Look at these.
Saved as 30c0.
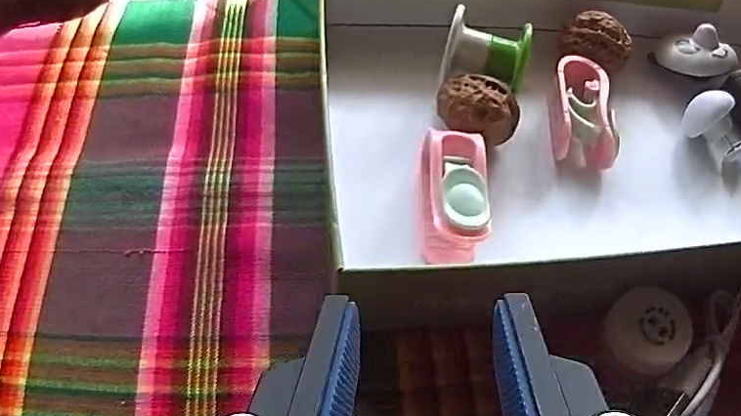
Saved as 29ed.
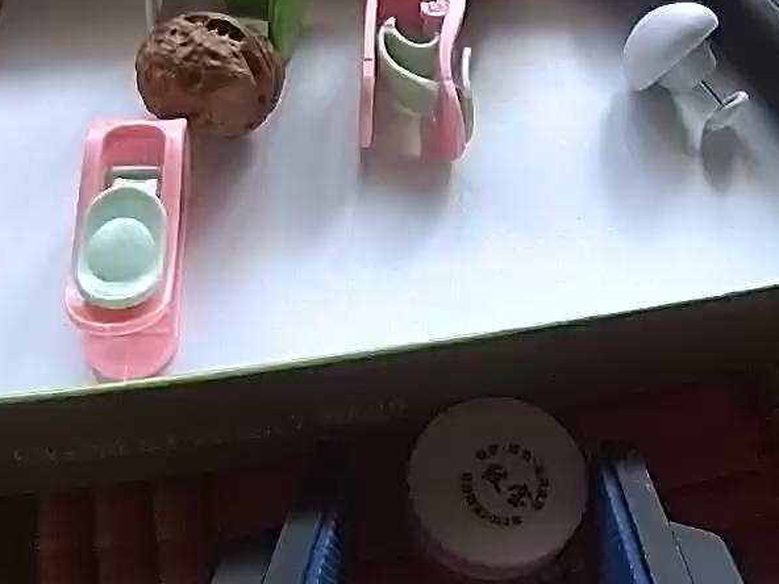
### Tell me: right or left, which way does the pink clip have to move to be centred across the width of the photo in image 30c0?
left

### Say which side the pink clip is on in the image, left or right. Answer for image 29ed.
left

